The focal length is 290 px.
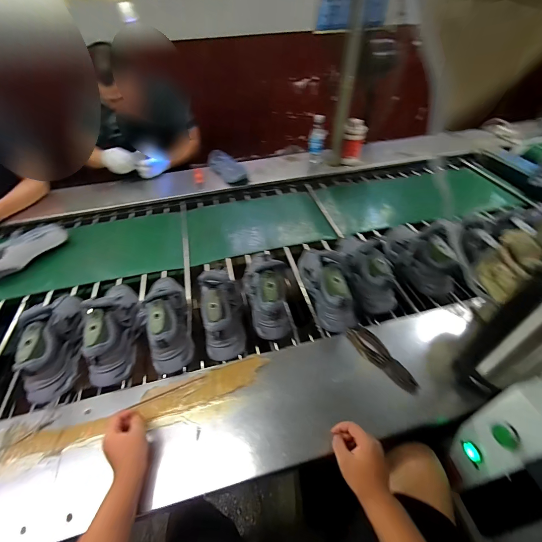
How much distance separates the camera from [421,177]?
156.5cm

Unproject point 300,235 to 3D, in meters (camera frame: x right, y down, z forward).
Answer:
(0.111, -0.136, 1.105)

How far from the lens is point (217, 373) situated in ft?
2.185

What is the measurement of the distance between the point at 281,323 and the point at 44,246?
0.959 meters

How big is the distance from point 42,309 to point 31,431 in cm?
26.7

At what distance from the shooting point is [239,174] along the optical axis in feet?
4.633

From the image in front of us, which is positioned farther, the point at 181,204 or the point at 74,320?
the point at 181,204

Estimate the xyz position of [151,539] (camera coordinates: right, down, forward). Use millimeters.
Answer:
(-414, 933, 1000)

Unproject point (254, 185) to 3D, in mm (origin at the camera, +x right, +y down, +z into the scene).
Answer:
(-80, -410, 1388)

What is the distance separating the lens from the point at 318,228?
112.6 cm

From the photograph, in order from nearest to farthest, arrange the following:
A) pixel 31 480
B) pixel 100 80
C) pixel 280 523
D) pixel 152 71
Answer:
pixel 31 480, pixel 280 523, pixel 100 80, pixel 152 71

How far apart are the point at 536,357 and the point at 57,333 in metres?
1.032

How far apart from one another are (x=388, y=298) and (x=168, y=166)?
1.295 m

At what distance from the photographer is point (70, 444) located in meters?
0.586

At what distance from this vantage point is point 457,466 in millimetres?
670

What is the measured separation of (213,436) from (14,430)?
42.6cm

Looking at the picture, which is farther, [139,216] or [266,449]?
[139,216]

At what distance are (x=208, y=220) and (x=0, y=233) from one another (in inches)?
33.13

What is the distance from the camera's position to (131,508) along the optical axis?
0.476 meters

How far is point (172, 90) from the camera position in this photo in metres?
1.434

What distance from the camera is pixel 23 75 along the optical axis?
48.77 inches

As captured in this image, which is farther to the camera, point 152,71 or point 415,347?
point 152,71

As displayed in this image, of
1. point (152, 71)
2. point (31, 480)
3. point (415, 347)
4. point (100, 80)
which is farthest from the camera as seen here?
point (152, 71)
